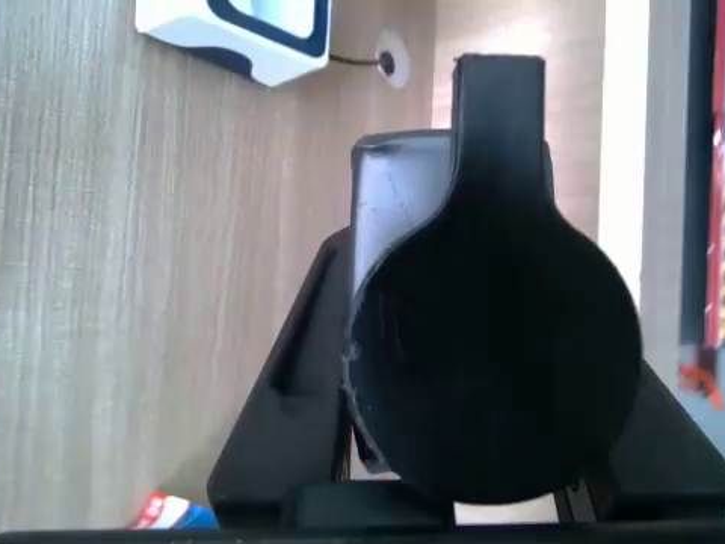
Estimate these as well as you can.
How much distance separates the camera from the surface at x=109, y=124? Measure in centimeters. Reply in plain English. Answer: Depth: 31.3 centimeters.
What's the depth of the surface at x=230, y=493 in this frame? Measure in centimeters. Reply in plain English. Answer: Roughly 7.3 centimeters from the viewpoint.
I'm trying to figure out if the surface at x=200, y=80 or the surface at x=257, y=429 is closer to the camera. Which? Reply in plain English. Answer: Closer: the surface at x=257, y=429
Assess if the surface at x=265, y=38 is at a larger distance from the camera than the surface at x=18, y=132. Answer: Yes
